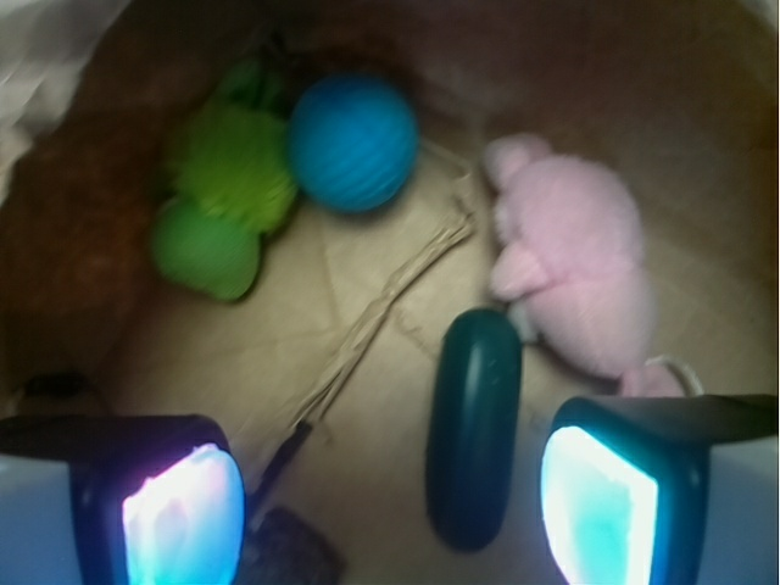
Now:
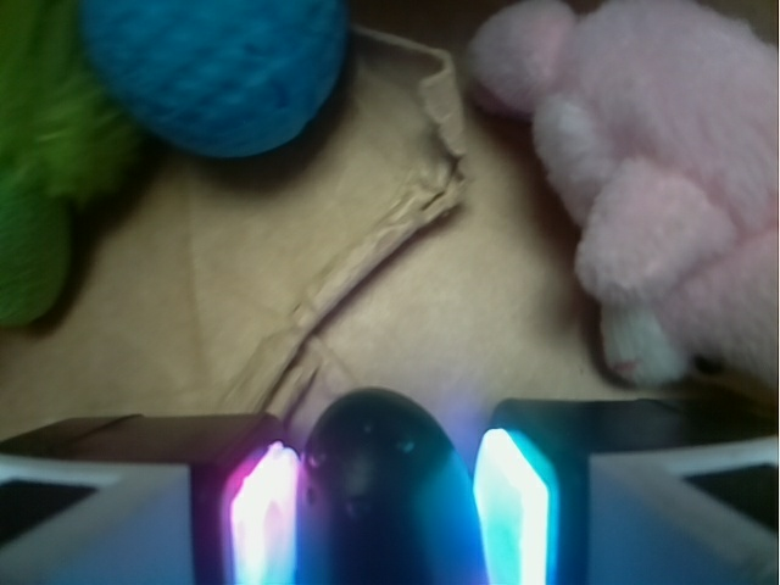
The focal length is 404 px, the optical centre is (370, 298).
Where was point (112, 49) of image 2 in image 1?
[316, 173]
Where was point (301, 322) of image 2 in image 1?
[390, 294]
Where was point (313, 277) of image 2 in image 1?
[394, 271]
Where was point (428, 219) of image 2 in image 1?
[455, 242]
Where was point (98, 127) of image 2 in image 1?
[285, 195]
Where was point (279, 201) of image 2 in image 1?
[373, 229]
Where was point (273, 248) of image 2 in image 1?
[372, 255]
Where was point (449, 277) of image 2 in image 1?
[464, 271]
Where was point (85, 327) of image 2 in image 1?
[266, 298]
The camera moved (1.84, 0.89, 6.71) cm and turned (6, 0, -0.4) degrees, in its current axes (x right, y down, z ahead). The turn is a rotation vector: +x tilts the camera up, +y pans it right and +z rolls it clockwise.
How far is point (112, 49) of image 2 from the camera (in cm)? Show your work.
Same point in image 1: (316, 173)
Lens distortion: too large to triangulate
Depth: about 4.8 cm
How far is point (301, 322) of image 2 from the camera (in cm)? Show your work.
Same point in image 1: (390, 294)
Lens distortion: small
With the camera's turn undone = (390, 294) rotated by (-6, 0, 0.4) degrees = (390, 337)
Parallax in x = 390 - 301 = 89 px
Pixels from centre = 390 - 370 = 20 px
Depth = (focal length * move right - pixels from centre * move ahead) / parallax = (404 * 1.84 - 20 * 6.71) / 89 = (743.36 - 134.2) / 89 = 609.16 / 89 = 6.8 cm
